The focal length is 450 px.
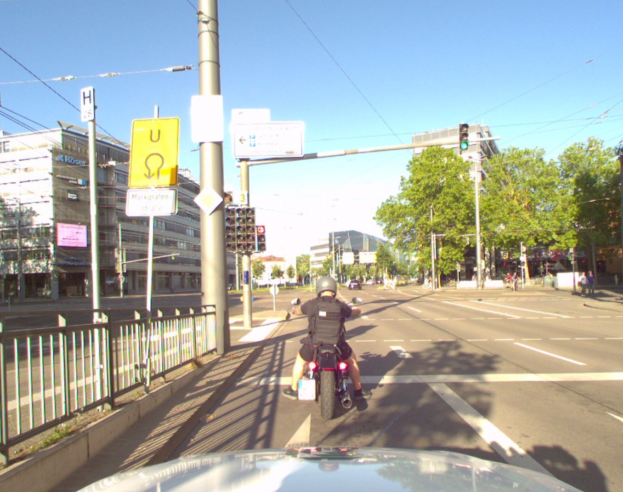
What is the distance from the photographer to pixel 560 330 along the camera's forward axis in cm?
1261

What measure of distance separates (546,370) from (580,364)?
0.95 meters

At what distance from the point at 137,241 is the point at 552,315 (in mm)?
73184

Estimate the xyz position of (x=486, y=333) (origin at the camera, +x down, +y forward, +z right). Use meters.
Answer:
(2.40, 12.12, 4.82)

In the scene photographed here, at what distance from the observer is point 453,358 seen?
8423 millimetres

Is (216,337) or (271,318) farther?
(271,318)

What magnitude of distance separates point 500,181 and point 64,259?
64.6 meters

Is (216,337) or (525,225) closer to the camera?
(216,337)

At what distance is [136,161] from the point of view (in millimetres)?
5573

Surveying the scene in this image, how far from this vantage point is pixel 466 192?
6007 cm

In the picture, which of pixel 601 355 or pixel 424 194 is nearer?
pixel 601 355

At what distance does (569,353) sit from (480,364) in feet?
7.64

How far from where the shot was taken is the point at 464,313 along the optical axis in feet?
62.3

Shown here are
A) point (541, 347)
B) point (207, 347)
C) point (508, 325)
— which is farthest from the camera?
point (508, 325)

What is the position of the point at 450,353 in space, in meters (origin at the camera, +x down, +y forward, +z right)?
(2.17, 8.93, 2.83)

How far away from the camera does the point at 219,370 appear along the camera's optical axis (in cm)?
683

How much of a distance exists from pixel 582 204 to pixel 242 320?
143 ft

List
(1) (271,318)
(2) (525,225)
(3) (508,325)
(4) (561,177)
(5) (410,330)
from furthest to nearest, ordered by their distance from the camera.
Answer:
1. (4) (561,177)
2. (2) (525,225)
3. (1) (271,318)
4. (3) (508,325)
5. (5) (410,330)

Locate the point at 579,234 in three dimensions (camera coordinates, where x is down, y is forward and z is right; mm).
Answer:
(-1143, 47306, 28502)

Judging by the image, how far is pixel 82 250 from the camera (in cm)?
6854

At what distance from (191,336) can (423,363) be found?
13.4 feet

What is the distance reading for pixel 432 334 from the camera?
11.9m

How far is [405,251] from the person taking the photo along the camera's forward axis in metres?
69.7
